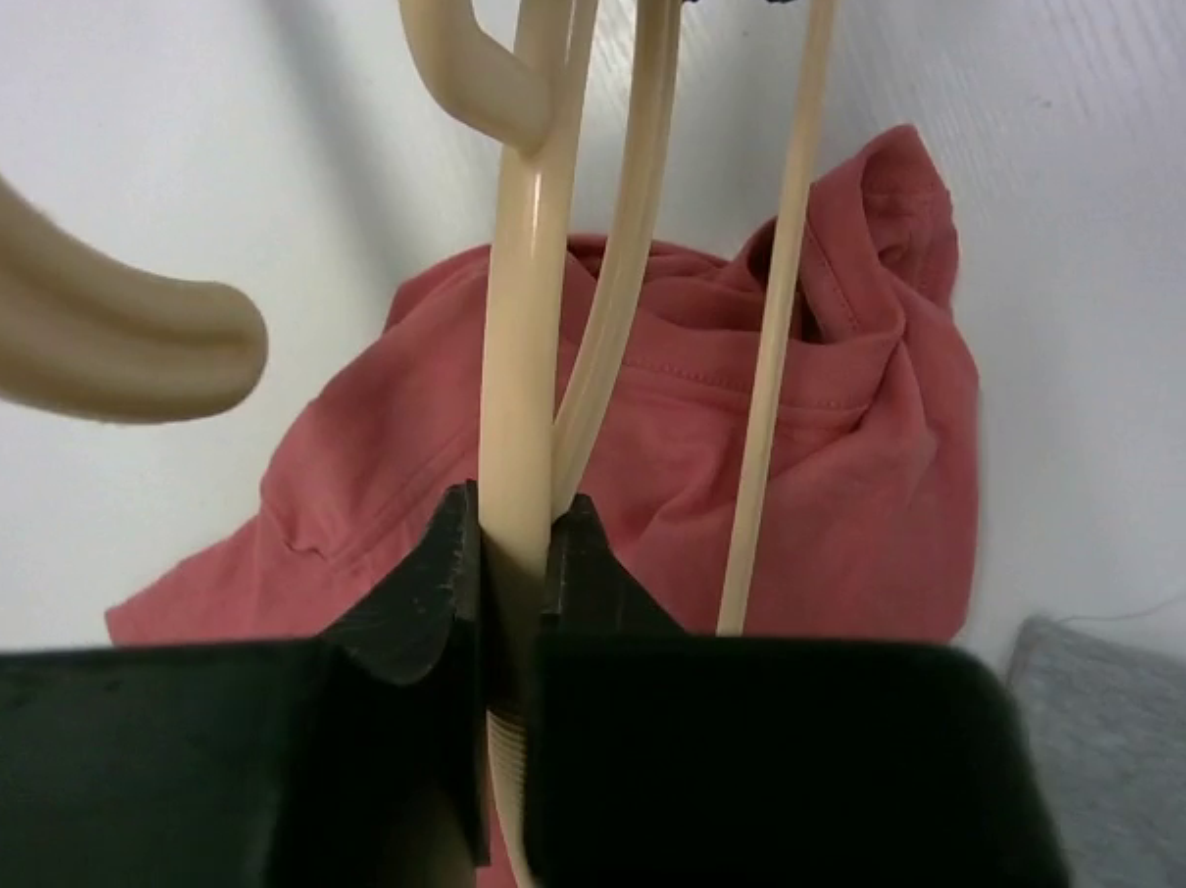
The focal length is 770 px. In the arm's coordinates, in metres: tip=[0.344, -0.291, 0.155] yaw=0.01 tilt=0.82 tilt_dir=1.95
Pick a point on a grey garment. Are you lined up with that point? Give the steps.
Grey garment: pixel (1100, 702)
Spot straight below the gripper: (656, 444)
Gap right in the image ≈ 0.132 m
Gap up in the image ≈ -0.084 m
Image right, in the arm's axes = (cos(yaw), sin(yaw)) = (cos(0.01), sin(0.01)) = (1.000, 0.010)
Image up, in the arm's axes = (-sin(yaw), cos(yaw)) = (-0.010, 1.000)
Move = gap right × image right + gap up × image up = 0.132 × (1.000, 0.010) + (-0.084) × (-0.010, 1.000) = (0.133, -0.083) m
Goal = tip + move = (0.344, -0.291) + (0.133, -0.083) = (0.477, -0.374) m
Distance to move = √(0.133² + (-0.083)²) = 0.157 m
Lined up (within 0.02 m)? 0.157 ≥ 0.02, so no
